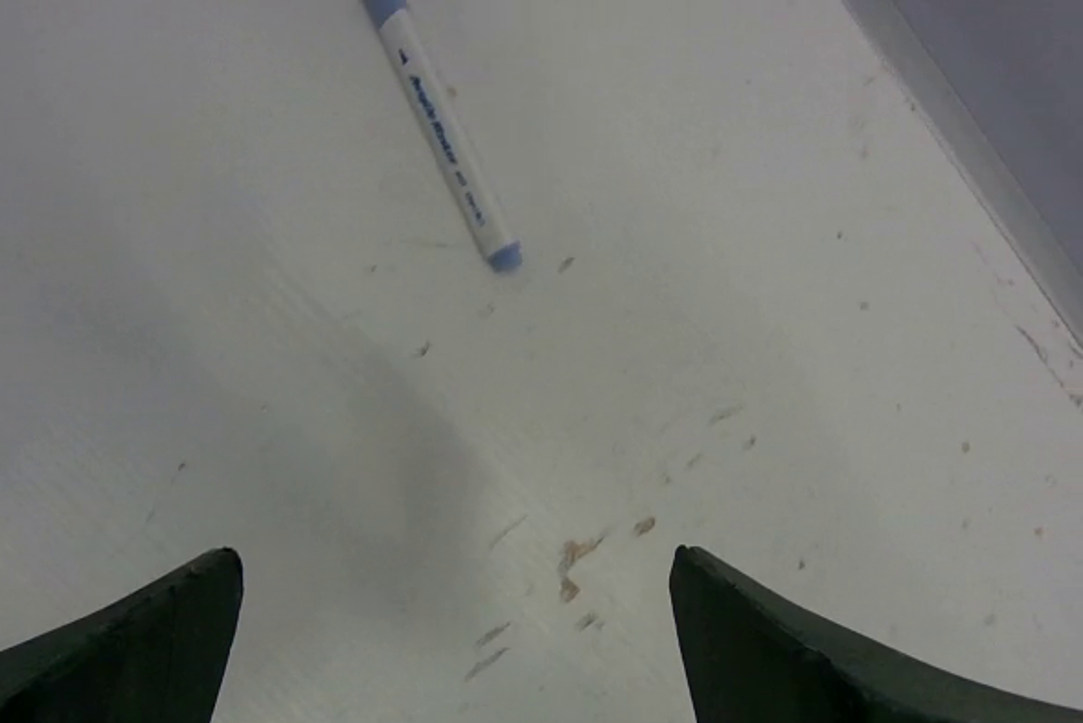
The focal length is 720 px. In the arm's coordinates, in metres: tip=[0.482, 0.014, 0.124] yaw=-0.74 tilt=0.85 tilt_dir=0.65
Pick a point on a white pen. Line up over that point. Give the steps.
White pen: at (423, 87)
Going straight down, the gripper lands at: (417, 513)
Gap right in the picture ≈ 0.000 m
Gap up in the picture ≈ 0.147 m
Picture right, in the arm's axes = (cos(yaw), sin(yaw)) = (cos(-0.74), sin(-0.74)) = (0.738, -0.674)
Picture up, in the arm's axes = (-sin(yaw), cos(yaw)) = (0.674, 0.738)
Move = gap right · picture right + gap up · picture up = 0.000 · (0.738, -0.674) + 0.147 · (0.674, 0.738) = (0.099, 0.108) m
Goal = tip + move = (0.482, 0.014) + (0.099, 0.108) = (0.581, 0.122) m
Distance to move = √(0.099² + 0.108²) = 0.147 m
Lined up to begin with (within 0.02 m)? 0.147 ≥ 0.02, so no
